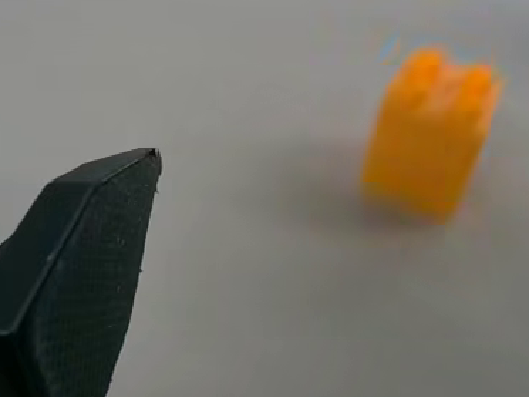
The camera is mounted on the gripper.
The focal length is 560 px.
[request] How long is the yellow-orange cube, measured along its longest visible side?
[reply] about 4.7 cm
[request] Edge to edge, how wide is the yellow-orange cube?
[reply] about 3.0 cm
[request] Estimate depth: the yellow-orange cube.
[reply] about 15.8 cm
